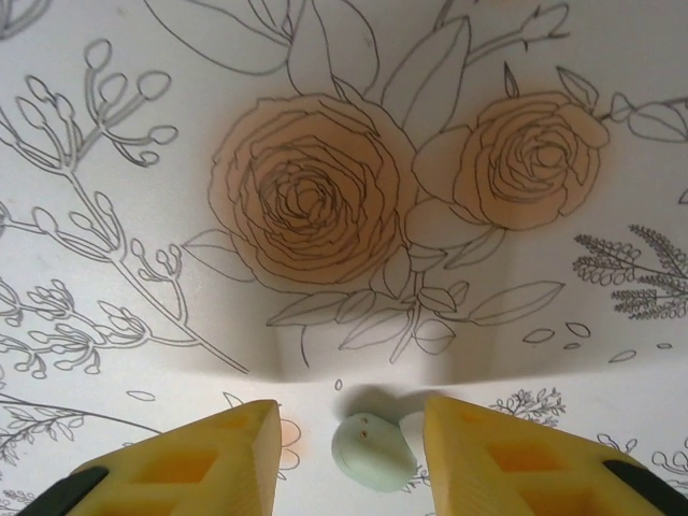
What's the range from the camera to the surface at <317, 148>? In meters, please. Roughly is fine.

Approximately 0.08m.

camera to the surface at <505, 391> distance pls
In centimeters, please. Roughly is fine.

Approximately 10cm.

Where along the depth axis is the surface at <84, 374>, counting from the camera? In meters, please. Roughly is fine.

Approximately 0.10m.

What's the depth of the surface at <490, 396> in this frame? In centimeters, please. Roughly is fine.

Approximately 10cm.

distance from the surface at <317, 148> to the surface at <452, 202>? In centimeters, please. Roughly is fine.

Approximately 3cm.

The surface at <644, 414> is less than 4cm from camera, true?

Nope.

